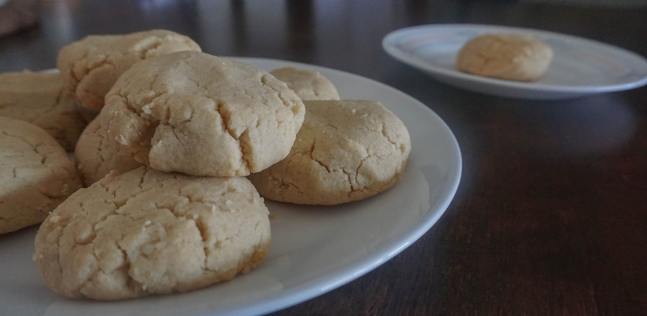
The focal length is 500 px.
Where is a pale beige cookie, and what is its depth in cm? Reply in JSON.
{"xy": [152, 235], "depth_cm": 12.7}
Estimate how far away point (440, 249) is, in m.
0.171
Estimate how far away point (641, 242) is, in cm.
17.6
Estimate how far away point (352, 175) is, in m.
0.166
